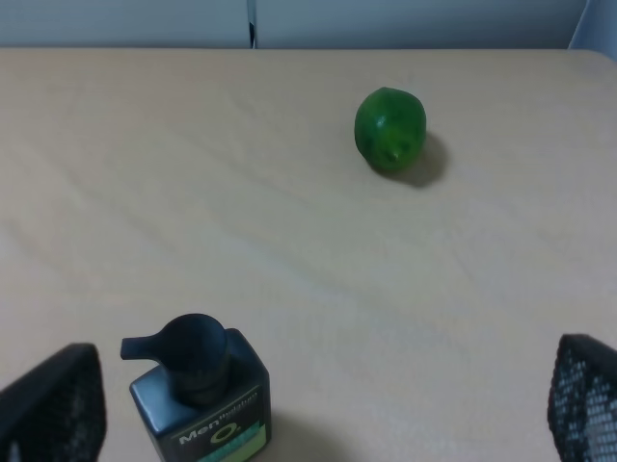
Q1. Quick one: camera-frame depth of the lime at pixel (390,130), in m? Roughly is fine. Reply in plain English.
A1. From where the picture was taken, the lime at pixel (390,130) is about 0.50 m away.

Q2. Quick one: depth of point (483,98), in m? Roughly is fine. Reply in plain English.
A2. From where the picture was taken, point (483,98) is about 0.62 m away.

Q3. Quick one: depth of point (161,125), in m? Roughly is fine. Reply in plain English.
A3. From where the picture was taken, point (161,125) is about 0.58 m away.

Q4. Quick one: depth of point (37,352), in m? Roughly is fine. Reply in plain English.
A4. From where the picture was taken, point (37,352) is about 0.42 m away.

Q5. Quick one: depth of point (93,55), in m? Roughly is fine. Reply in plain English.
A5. From where the picture was taken, point (93,55) is about 0.65 m away.

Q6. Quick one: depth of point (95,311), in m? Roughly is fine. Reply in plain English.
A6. From where the picture was taken, point (95,311) is about 0.44 m away.

